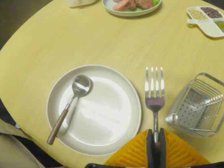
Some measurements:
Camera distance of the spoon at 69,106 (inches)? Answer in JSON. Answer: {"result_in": 11.7}
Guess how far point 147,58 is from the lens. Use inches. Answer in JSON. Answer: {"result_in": 12.4}
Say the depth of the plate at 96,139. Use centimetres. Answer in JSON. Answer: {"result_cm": 26.9}
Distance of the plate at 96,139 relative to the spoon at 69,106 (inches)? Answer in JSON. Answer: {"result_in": 3.9}
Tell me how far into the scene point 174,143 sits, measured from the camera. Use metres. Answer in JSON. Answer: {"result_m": 0.101}
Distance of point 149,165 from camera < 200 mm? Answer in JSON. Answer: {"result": true}
